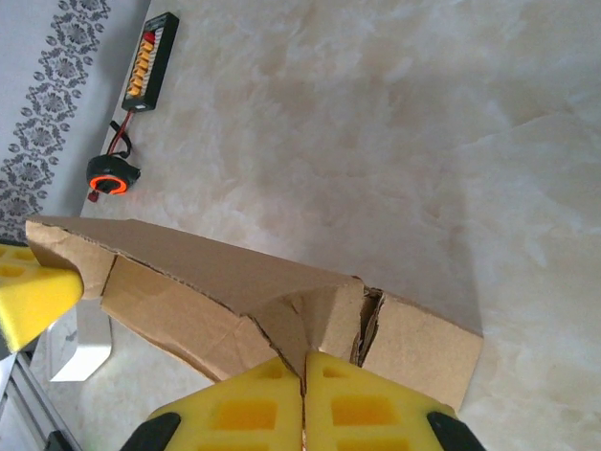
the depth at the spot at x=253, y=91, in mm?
Estimated at 411 millimetres.
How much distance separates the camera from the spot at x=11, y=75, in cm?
It's about 56.6 centimetres away.
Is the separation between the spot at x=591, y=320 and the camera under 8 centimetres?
no
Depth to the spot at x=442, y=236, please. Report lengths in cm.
The spot at x=442, y=236 sits about 25.3 centimetres away.
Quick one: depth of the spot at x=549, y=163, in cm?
22.4 centimetres.
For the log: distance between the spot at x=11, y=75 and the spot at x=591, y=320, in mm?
~750 millimetres
